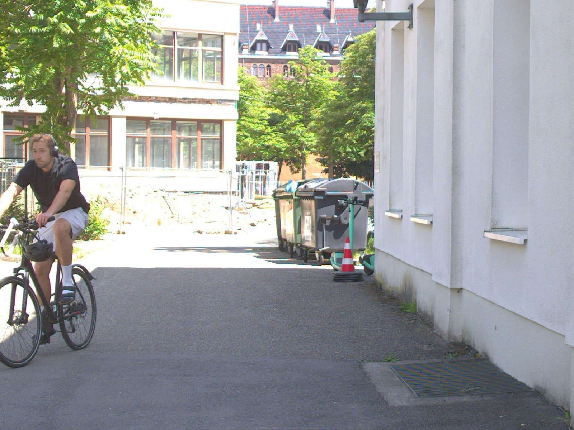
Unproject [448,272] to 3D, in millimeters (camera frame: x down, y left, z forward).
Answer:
(522, -1472, 11198)

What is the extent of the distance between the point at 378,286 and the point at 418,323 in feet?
12.6

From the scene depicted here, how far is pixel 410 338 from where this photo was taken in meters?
11.3

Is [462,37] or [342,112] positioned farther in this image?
[342,112]

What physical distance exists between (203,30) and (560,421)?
52761 mm

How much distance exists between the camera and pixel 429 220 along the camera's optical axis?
12953mm

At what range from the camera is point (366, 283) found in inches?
654

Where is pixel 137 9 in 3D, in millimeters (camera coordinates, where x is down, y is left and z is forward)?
(-4178, 3065, 25130)

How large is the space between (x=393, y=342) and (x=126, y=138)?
154 feet

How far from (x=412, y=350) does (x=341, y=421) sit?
3.00 meters

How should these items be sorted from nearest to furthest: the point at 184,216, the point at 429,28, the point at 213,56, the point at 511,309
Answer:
the point at 511,309 → the point at 429,28 → the point at 184,216 → the point at 213,56

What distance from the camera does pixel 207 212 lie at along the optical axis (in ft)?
154

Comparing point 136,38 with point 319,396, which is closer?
point 319,396

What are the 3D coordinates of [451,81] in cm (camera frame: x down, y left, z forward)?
(-121, -149, 1114)

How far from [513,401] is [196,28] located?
170 ft

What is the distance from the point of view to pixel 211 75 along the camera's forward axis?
5944 centimetres

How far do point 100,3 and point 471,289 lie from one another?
1712 centimetres

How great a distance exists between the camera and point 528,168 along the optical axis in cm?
944

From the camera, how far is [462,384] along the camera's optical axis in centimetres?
882

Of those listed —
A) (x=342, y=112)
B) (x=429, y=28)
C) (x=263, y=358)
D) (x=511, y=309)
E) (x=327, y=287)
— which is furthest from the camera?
(x=342, y=112)

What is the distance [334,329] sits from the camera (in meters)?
12.0

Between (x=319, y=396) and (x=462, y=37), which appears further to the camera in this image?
(x=462, y=37)

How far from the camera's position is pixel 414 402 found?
8.23 meters
